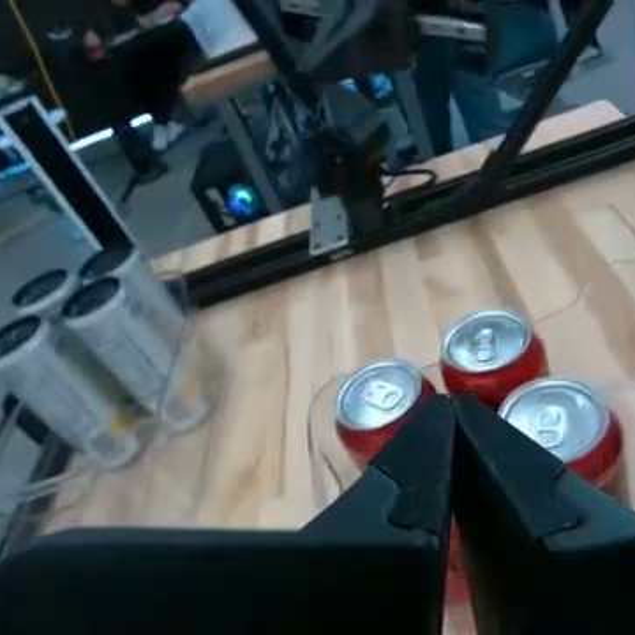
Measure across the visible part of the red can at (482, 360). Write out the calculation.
Physical size ≈ 6.0 cm
Edge pixels: (445, 385), (531, 329)
Size in pixels = sqrt((531 - 445)^2 + (385 - 329)^2) = 103 px
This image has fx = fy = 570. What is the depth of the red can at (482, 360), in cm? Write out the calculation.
Distance from the camera = focal length * physical size / size in pixels = 570 * 6.0 / 103 = 33.2 cm
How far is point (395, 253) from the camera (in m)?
0.686
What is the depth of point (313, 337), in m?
0.614
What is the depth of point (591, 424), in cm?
27.8
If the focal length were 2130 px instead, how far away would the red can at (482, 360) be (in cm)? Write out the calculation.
Distance from the camera = focal length * physical size / size in pixels = 2130 * 6.0 / 103 = 124.1 cm
